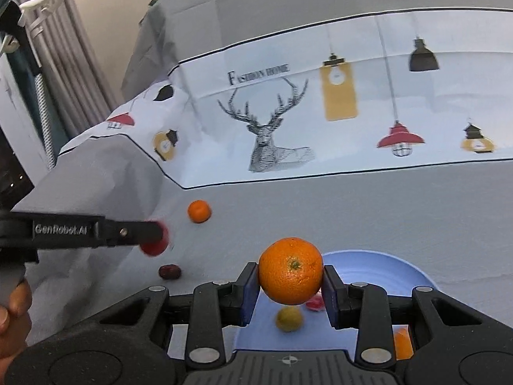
The large orange: how wide?

1.2 inches

Next, the distance between the dark red fruit at (170, 272) and the large orange at (290, 271).

11.4 inches

Of the large orange and the small yellow-green fruit at (289, 320), which sits deeper in the scene?

the small yellow-green fruit

What's nearer the camera in this picture, the dark red fruit at (170, 272) or the light blue plate?

the light blue plate

